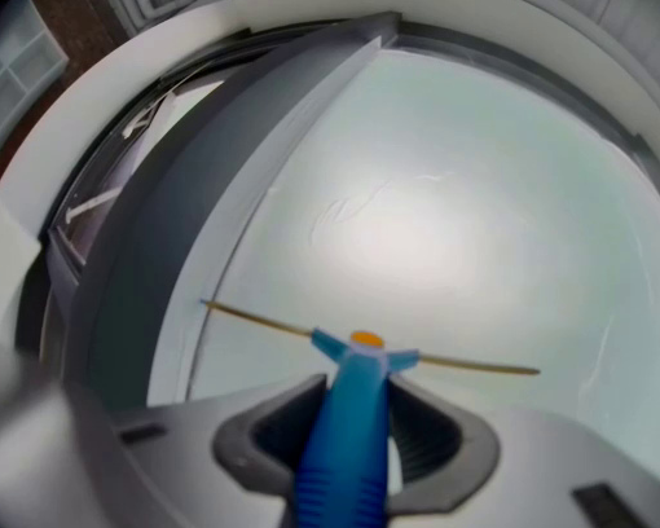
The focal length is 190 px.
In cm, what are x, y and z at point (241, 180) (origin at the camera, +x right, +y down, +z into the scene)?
(-10.3, -9.7, 21.3)

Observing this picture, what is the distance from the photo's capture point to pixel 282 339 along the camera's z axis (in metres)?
0.182

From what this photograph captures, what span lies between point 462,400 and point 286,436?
0.164 meters

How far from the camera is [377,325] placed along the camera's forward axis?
0.562 feet

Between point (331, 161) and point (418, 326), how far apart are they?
0.240 meters

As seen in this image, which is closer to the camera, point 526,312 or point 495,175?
point 526,312

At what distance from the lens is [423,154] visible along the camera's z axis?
9.61 inches

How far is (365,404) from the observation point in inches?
3.15

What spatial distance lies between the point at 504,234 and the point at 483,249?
0.139 ft

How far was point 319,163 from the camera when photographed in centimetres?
26.3

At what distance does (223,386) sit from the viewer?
17.4 cm

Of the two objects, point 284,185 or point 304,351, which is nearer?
point 304,351

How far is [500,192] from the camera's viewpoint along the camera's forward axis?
0.204 metres

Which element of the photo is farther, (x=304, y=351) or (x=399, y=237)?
(x=399, y=237)

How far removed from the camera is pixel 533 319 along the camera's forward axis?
140mm

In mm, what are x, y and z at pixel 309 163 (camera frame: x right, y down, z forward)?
(-31, -143, 266)

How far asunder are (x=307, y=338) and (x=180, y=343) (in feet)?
0.451
